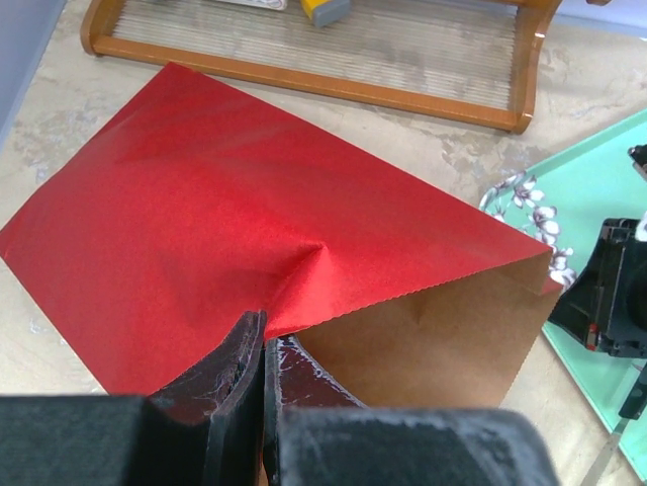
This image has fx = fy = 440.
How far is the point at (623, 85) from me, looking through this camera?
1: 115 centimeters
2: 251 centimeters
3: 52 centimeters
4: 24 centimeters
3
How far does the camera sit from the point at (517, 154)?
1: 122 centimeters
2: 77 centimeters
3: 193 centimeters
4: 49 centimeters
4
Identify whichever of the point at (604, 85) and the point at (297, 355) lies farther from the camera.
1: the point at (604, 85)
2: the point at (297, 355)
1
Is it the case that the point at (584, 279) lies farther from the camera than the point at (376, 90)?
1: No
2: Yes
1
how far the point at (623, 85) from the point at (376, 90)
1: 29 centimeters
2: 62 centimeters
1
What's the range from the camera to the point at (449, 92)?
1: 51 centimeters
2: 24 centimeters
1
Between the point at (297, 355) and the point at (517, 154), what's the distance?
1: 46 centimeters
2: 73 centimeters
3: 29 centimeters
1
